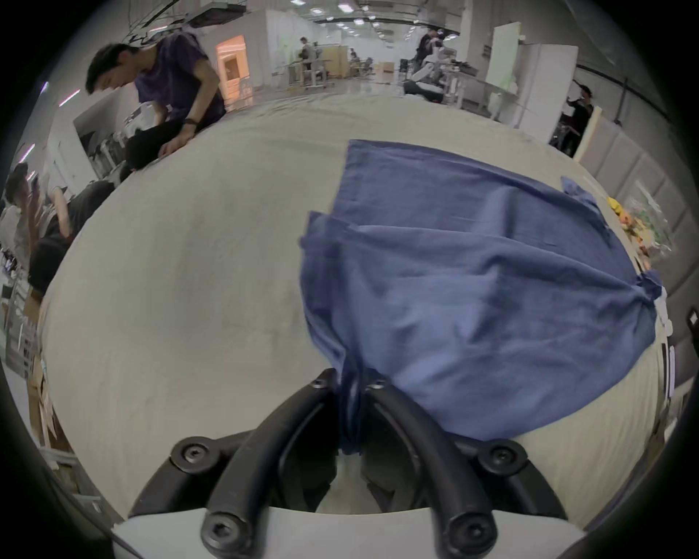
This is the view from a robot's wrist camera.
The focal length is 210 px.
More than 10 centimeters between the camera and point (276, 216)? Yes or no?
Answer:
yes
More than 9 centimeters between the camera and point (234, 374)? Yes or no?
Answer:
yes
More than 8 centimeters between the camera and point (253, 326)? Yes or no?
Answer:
yes
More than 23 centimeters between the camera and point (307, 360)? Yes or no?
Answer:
no
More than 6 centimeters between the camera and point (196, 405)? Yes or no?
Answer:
yes
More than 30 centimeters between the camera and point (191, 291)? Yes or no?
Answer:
no
